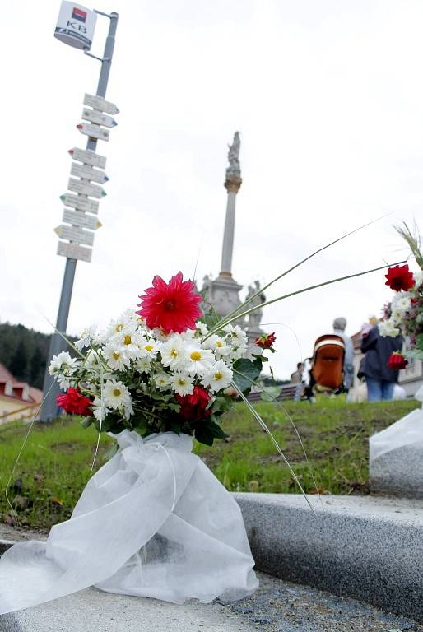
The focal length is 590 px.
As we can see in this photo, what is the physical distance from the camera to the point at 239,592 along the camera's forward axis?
6.66ft

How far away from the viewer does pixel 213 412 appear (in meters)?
2.30

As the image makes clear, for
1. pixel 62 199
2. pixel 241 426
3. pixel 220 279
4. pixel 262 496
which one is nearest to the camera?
pixel 262 496

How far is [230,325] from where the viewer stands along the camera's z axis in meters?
2.42

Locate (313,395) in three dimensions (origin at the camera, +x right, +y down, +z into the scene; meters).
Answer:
(1.75, 1.36, 10.05)

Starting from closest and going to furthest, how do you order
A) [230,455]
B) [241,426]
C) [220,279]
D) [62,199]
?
[230,455]
[241,426]
[62,199]
[220,279]

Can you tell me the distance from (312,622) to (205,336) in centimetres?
102

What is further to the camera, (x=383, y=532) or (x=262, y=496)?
(x=262, y=496)

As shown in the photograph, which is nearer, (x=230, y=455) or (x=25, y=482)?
(x=25, y=482)

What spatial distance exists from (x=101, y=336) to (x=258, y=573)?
1.21m

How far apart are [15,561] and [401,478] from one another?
2132 millimetres

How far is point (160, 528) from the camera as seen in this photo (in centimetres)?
213

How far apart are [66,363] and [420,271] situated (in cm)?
243

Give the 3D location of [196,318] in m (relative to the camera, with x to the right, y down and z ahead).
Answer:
(-0.06, 0.01, 2.12)

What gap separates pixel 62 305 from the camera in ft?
30.4

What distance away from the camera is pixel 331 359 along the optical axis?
932 centimetres

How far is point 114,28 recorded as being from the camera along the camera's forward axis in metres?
10.1

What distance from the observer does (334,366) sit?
367 inches

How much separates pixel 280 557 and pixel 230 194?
93.8ft

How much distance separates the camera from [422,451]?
3.23m

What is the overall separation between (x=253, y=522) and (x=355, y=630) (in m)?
0.84

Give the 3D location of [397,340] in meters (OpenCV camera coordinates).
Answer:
(2.74, 0.36, 8.60)
